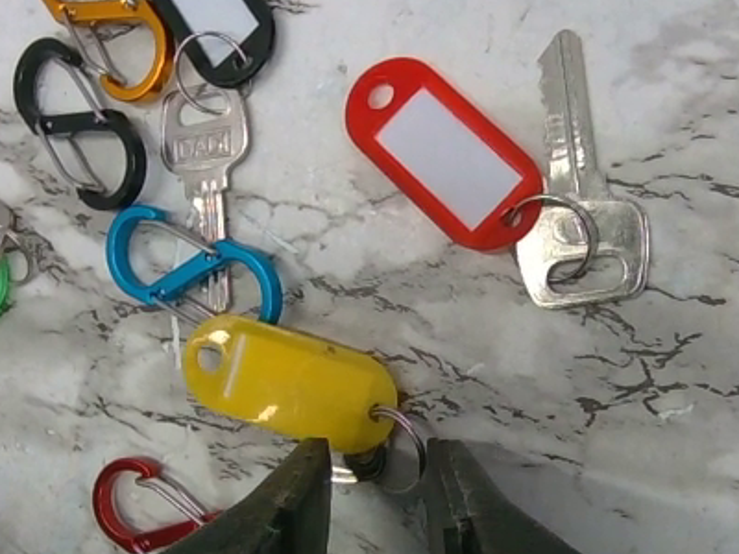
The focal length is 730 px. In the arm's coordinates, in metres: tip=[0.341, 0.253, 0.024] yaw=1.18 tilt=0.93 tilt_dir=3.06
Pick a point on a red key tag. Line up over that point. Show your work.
Red key tag: at (455, 165)
Where the gripper would land: (390, 448)
Gap right in the picture ≈ 0.016 m
Gap up in the picture ≈ 0.058 m
Picture right, in the arm's axes = (cos(yaw), sin(yaw)) = (cos(1.18), sin(1.18)) = (0.381, 0.925)
Picture up, in the arm's axes = (-sin(yaw), cos(yaw)) = (-0.925, 0.381)
Move = gap right * picture right + gap up * picture up = 0.016 * (0.381, 0.925) + 0.058 * (-0.925, 0.381) = (-0.048, 0.037) m
New position = tip + move = (0.341, 0.253) + (-0.048, 0.037) = (0.293, 0.290) m
Distance to move = sqrt((-0.048)^2 + 0.037^2) = 0.061 m
Lined up before the move (within 0.02 m)? 0.061 >= 0.02, so no
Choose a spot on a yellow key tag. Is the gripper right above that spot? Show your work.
Yellow key tag: at (290, 383)
Where the gripper would land: (390, 448)
Gap right in the picture ≈ -0.017 m
Gap up in the picture ≈ 0.015 m
Picture right, in the arm's axes = (cos(yaw), sin(yaw)) = (cos(1.18), sin(1.18)) = (0.381, 0.925)
Picture up, in the arm's axes = (-sin(yaw), cos(yaw)) = (-0.925, 0.381)
Move = gap right * picture right + gap up * picture up = -0.017 * (0.381, 0.925) + 0.015 * (-0.925, 0.381) = (-0.020, -0.010) m
New position = tip + move = (0.341, 0.253) + (-0.020, -0.010) = (0.321, 0.243) m
Distance to move = sqrt((-0.020)^2 + (-0.010)^2) = 0.022 m
Lined up (within 0.02 m)? 0.022 >= 0.02, so no
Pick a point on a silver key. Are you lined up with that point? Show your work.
Silver key: at (558, 240)
Where the gripper would land: (390, 448)
Gap right in the picture ≈ 0.036 m
Gap up in the picture ≈ 0.042 m
Picture right, in the arm's axes = (cos(yaw), sin(yaw)) = (cos(1.18), sin(1.18)) = (0.381, 0.925)
Picture up, in the arm's axes = (-sin(yaw), cos(yaw)) = (-0.925, 0.381)
Move = gap right * picture right + gap up * picture up = 0.036 * (0.381, 0.925) + 0.042 * (-0.925, 0.381) = (-0.025, 0.049) m
New position = tip + move = (0.341, 0.253) + (-0.025, 0.049) = (0.316, 0.302) m
Distance to move = sqrt((-0.025)^2 + 0.049^2) = 0.055 m
Lined up (within 0.02 m)? 0.055 >= 0.02, so no
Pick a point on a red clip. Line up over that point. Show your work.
Red clip: at (132, 540)
Where the gripper would land: (390, 448)
Gap right in the picture ≈ -0.067 m
Gap up in the picture ≈ -0.026 m
Picture right, in the arm's axes = (cos(yaw), sin(yaw)) = (cos(1.18), sin(1.18)) = (0.381, 0.925)
Picture up, in the arm's axes = (-sin(yaw), cos(yaw)) = (-0.925, 0.381)
Move = gap right * picture right + gap up * picture up = -0.067 * (0.381, 0.925) + (-0.026) * (-0.925, 0.381) = (-0.001, -0.072) m
New position = tip + move = (0.341, 0.253) + (-0.001, -0.072) = (0.340, 0.181) m
Distance to move = sqrt((-0.001)^2 + (-0.072)^2) = 0.072 m
Lined up before the move (within 0.02 m)? 0.072 >= 0.02, so no
